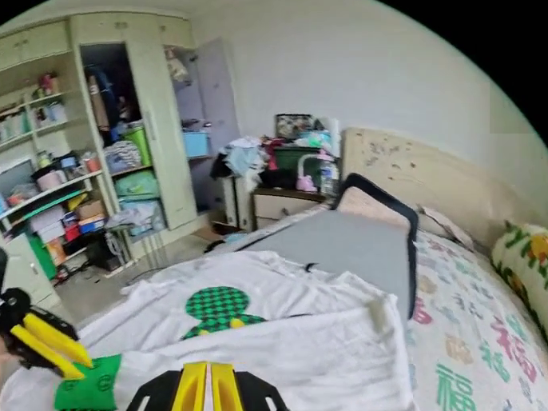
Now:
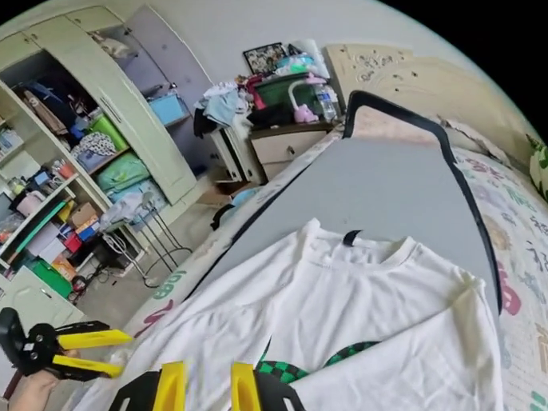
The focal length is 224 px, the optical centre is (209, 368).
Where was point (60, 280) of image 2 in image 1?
[49, 261]
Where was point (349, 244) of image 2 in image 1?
[308, 270]
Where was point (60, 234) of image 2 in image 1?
[63, 220]
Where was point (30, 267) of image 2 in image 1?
[28, 238]
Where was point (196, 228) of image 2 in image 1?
[184, 256]
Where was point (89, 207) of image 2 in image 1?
[99, 205]
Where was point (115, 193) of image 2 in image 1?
[126, 201]
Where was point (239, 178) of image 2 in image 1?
[234, 224]
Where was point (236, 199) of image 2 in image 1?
[227, 238]
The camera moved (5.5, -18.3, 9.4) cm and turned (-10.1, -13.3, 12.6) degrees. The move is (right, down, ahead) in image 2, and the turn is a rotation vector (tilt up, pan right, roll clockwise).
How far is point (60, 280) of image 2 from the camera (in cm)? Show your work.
In image 1: (49, 261)
Lens distortion: too large to triangulate
Depth ≈ 174.3 cm
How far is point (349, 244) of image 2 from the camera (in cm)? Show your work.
In image 1: (308, 270)
Lens distortion: too large to triangulate
Depth ≈ 28.9 cm
